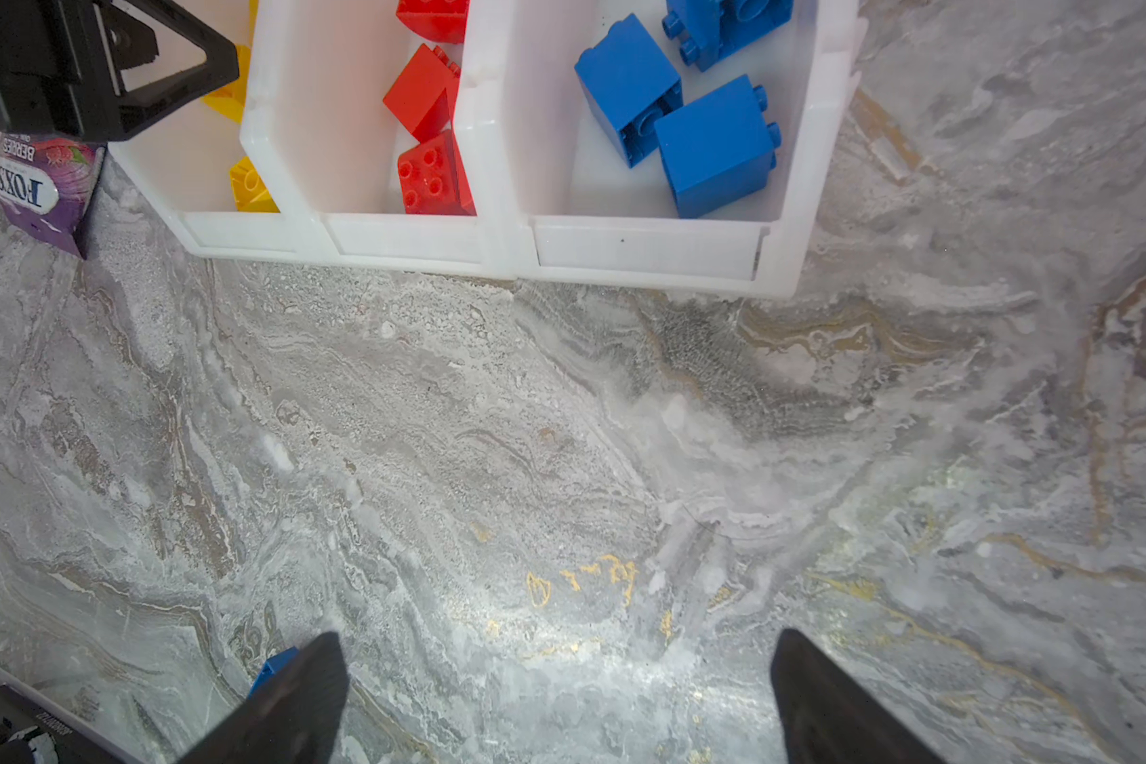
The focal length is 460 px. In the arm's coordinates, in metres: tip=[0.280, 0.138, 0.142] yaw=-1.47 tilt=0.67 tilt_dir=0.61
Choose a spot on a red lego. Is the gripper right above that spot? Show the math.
Red lego: pixel (422, 94)
Where the gripper would land: (650, 540)
Gap right in the picture ≈ -0.117 m
Gap up in the picture ≈ 0.225 m
Picture right, in the arm's axes = (cos(yaw), sin(yaw)) = (cos(-1.47), sin(-1.47)) = (0.101, -0.995)
Picture up, in the arm's axes = (-sin(yaw), cos(yaw)) = (0.995, 0.101)
Move = gap right * picture right + gap up * picture up = -0.117 * (0.101, -0.995) + 0.225 * (0.995, 0.101) = (0.212, 0.139) m
Goal = tip + move = (0.280, 0.138) + (0.212, 0.139) = (0.492, 0.277) m
Distance to move = sqrt(0.212^2 + 0.139^2) = 0.254 m
Lined up (within 0.02 m)? 0.254 >= 0.02, so no
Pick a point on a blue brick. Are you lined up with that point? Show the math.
Blue brick: pixel (629, 77)
Where the gripper would land: (650, 540)
Gap right in the picture ≈ 0.003 m
Gap up in the picture ≈ 0.188 m
Picture right, in the arm's axes = (cos(yaw), sin(yaw)) = (cos(-1.47), sin(-1.47)) = (0.101, -0.995)
Picture up, in the arm's axes = (-sin(yaw), cos(yaw)) = (0.995, 0.101)
Move = gap right * picture right + gap up * picture up = 0.003 * (0.101, -0.995) + 0.188 * (0.995, 0.101) = (0.187, 0.016) m
Goal = tip + move = (0.280, 0.138) + (0.187, 0.016) = (0.467, 0.154) m
Distance to move = sqrt(0.187^2 + 0.016^2) = 0.188 m
Lined up (within 0.02 m)? 0.188 >= 0.02, so no
